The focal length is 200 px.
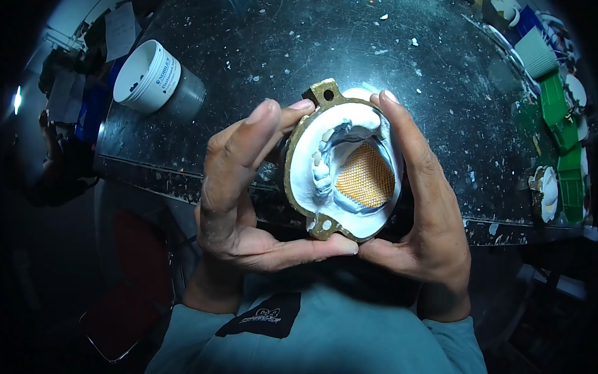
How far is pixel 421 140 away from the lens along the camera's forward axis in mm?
100

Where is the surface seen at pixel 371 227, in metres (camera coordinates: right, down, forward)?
(0.057, 0.033, 0.147)

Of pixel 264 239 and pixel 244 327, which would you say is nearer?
pixel 264 239

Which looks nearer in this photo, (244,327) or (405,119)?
(405,119)

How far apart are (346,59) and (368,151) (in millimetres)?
121

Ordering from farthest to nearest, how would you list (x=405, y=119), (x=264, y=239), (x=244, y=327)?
1. (x=244, y=327)
2. (x=264, y=239)
3. (x=405, y=119)

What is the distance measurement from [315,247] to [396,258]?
0.226ft

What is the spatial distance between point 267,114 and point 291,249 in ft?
0.324

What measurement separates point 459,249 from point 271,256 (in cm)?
15.1

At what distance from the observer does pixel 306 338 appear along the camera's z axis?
0.174m

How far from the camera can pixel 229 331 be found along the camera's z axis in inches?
7.56

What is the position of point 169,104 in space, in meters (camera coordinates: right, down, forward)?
(-0.174, -0.109, 0.206)

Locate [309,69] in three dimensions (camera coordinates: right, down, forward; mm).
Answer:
(11, -126, 187)

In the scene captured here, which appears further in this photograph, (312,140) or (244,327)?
(244,327)

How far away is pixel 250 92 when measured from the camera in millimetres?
193

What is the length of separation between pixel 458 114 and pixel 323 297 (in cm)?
30.7

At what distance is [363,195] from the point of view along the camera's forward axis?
142 mm

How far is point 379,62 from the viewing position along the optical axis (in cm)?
17.8

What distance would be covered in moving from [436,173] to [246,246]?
135 mm

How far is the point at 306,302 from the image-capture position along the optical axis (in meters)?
0.247

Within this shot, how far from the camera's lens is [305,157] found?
0.107 m

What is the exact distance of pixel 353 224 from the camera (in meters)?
0.142

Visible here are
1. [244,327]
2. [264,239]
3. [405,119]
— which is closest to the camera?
[405,119]
